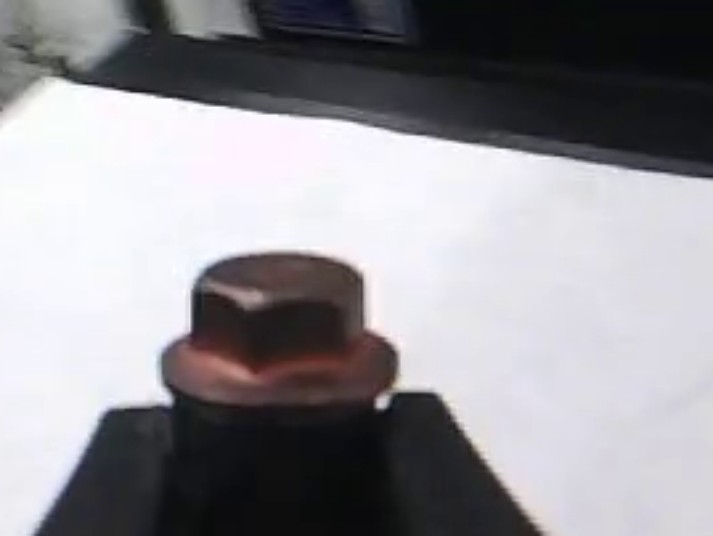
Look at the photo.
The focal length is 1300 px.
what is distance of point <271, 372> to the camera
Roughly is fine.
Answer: 11 cm.
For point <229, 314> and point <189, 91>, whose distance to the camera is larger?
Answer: Point <189, 91>.
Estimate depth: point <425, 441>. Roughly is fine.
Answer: 12 cm.
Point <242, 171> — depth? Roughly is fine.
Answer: 48 cm.
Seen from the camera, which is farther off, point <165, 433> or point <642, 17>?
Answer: Point <642, 17>.
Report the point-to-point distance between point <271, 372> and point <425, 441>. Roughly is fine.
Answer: 2 cm.
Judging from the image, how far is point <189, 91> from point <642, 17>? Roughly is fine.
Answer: 19 cm.
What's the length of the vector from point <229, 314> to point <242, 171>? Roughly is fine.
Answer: 38 cm.
